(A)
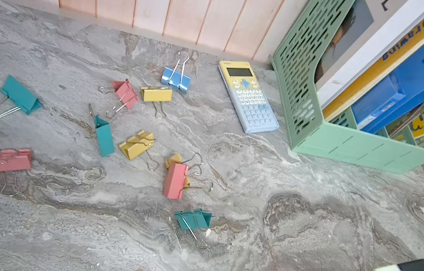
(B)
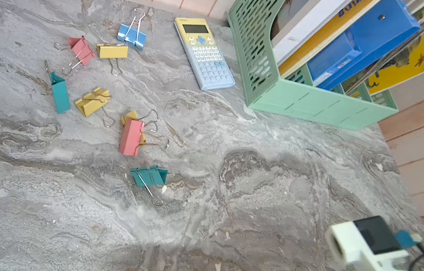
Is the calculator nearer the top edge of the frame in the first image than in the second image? No
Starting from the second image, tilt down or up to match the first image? Up
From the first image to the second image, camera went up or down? Down
